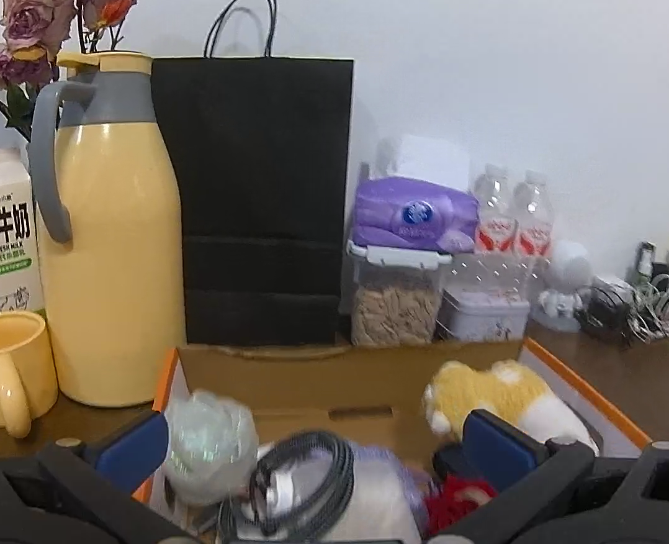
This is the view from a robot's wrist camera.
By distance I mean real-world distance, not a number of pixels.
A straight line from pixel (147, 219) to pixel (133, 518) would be 33.4 cm long.
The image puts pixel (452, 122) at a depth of 60.2 cm.
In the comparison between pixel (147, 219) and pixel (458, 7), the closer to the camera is pixel (147, 219).
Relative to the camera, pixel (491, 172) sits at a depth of 60.7 cm.
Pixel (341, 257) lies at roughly 51.6 cm from the camera.
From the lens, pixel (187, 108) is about 46.2 cm away.
